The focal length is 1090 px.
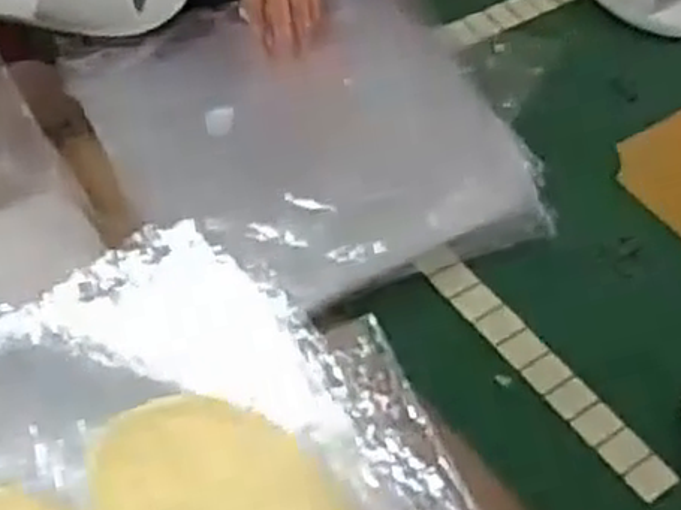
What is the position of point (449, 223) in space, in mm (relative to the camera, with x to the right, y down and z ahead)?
(102, -29, 1013)

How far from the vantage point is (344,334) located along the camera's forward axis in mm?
635

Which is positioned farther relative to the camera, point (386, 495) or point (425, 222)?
point (425, 222)

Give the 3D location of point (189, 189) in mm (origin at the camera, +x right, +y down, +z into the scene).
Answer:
(-144, -63, 1053)

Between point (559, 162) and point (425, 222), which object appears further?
point (559, 162)

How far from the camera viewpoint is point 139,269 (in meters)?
0.651

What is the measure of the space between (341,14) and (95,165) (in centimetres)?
31.2

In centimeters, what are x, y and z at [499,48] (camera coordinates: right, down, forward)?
(15.8, -20.5, 107.0)

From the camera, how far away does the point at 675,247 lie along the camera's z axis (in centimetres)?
108.4

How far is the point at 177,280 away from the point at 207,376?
61mm

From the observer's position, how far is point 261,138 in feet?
3.599

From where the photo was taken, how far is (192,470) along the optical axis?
0.573 meters

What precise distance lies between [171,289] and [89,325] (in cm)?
5.0

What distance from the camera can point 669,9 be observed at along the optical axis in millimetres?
1327

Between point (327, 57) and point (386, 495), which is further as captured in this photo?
point (327, 57)

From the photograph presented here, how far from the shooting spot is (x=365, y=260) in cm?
94.1

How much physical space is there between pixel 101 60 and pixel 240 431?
682 mm

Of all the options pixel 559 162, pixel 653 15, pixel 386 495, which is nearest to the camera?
pixel 386 495

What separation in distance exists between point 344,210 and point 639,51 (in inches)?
20.36

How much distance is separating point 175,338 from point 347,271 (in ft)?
1.053

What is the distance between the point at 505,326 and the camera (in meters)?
0.999

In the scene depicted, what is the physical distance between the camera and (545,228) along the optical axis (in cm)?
107.0

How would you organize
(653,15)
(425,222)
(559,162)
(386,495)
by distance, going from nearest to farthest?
(386,495), (425,222), (559,162), (653,15)
